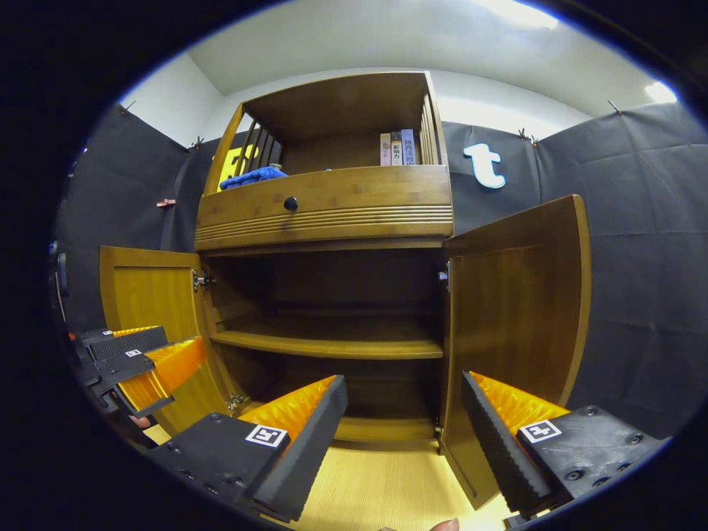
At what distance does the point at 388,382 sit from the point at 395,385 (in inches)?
1.51

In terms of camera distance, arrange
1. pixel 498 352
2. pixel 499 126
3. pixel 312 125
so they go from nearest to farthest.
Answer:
pixel 498 352, pixel 312 125, pixel 499 126

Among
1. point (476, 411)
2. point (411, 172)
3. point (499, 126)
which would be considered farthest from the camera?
point (499, 126)

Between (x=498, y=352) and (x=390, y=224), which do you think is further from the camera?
(x=390, y=224)

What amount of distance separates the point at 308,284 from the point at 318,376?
0.402m

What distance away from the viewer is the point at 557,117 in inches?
32.86

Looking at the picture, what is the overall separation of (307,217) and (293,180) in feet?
0.324

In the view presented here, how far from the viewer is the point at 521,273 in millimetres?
160

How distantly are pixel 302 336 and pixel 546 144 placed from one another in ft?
4.769

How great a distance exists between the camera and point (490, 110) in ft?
2.986

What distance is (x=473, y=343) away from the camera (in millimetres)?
266

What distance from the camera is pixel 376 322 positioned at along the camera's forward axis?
659mm

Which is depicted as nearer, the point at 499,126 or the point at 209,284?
the point at 209,284

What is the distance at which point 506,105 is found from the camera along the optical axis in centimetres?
89.8

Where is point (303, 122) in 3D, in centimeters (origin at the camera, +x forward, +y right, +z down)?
(69.9, -21.1, -58.0)

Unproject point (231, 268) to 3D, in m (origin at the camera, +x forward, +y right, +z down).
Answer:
(0.608, -0.350, 0.008)

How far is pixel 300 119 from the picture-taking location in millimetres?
684

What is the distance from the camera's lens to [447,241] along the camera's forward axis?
361 mm

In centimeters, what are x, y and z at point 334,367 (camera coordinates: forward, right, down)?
(81.0, -8.7, 42.9)

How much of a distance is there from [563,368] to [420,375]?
0.775 metres

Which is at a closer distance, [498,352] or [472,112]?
[498,352]

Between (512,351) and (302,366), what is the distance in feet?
2.703

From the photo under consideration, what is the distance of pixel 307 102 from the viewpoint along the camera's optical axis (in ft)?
1.923
